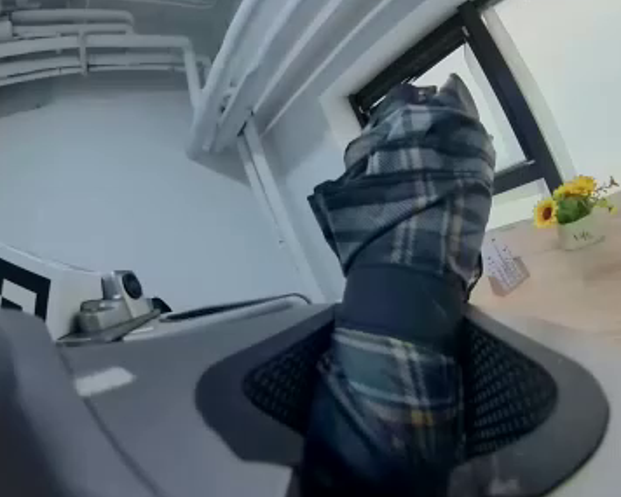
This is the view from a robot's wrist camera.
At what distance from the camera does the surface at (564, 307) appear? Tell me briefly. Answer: Approximately 35.7 cm.
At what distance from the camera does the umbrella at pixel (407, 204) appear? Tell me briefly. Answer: Approximately 9.1 cm.
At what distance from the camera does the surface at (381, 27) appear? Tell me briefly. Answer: Approximately 90.3 cm.
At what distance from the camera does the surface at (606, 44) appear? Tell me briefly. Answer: Approximately 38.2 cm.
